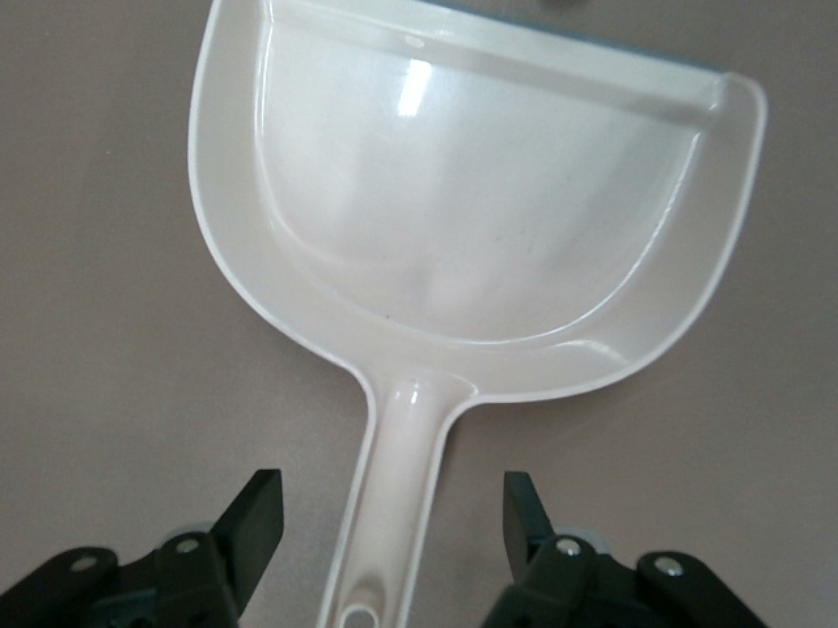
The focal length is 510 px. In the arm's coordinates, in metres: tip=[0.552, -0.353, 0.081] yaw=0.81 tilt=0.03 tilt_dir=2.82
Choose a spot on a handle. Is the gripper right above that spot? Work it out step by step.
Handle: pixel (390, 496)
Where the gripper would land: (397, 477)
Gap right in the image ≈ -0.002 m
Gap up in the image ≈ -0.008 m
Image right, in the arm's axes = (cos(yaw), sin(yaw)) = (cos(0.81), sin(0.81)) = (0.689, 0.724)
Image up, in the arm's axes = (-sin(yaw), cos(yaw)) = (-0.724, 0.689)
Move = gap right × image right + gap up × image up = -0.002 × (0.689, 0.724) + (-0.008) × (-0.724, 0.689) = (0.004, -0.007) m
New position = tip + move = (0.552, -0.353) + (0.004, -0.007) = (0.556, -0.360) m
Distance to move = √(0.004² + (-0.007)²) = 0.008 m
Lined up (within 0.02 m)? 0.008 < 0.02, so yes
